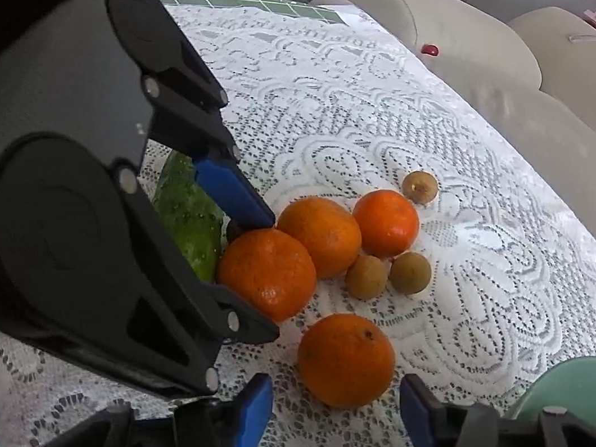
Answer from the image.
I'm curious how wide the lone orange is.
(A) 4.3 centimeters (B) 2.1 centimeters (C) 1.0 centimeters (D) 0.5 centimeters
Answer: A
